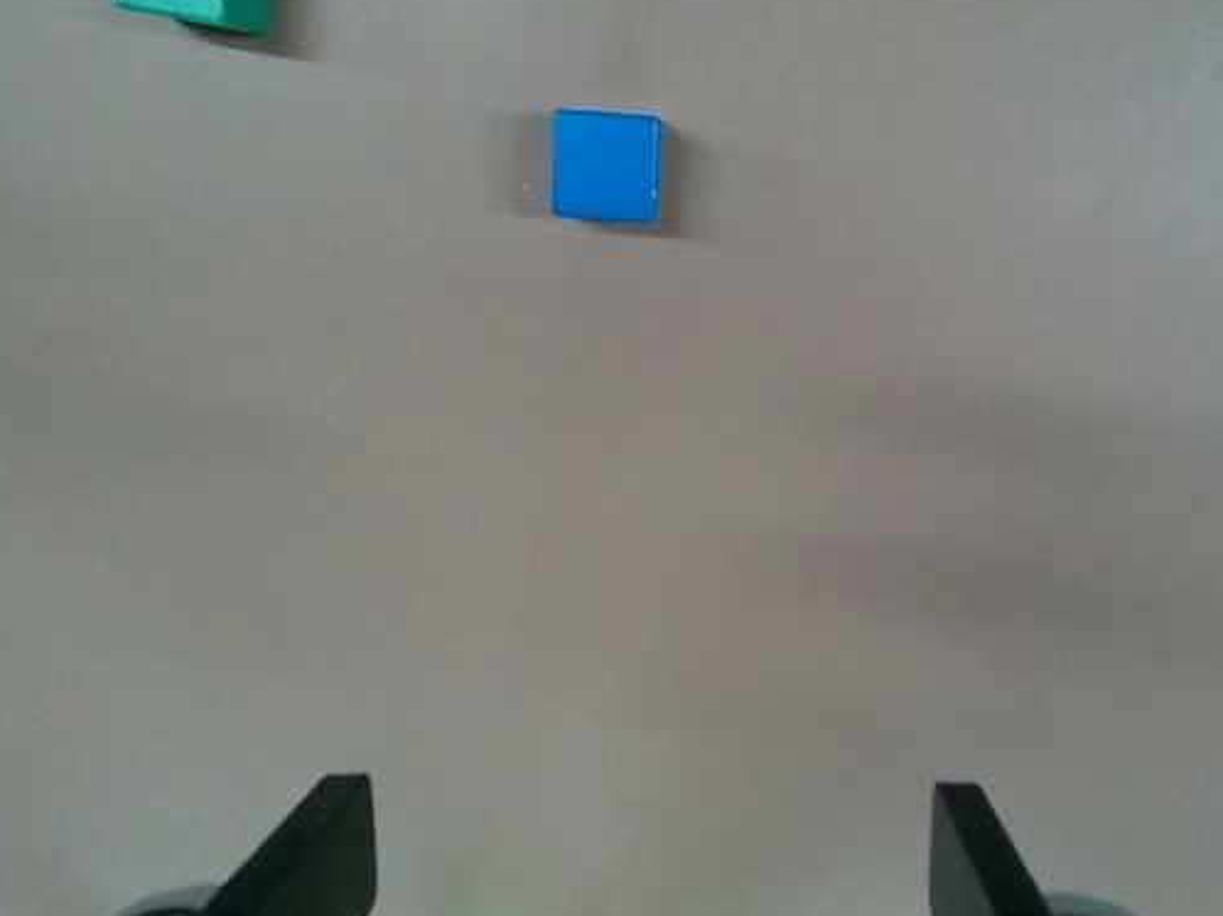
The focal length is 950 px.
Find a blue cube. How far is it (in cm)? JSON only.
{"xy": [607, 148], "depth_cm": 44.6}
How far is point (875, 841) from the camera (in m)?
0.646
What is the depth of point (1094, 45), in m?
0.487
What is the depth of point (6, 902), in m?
0.635
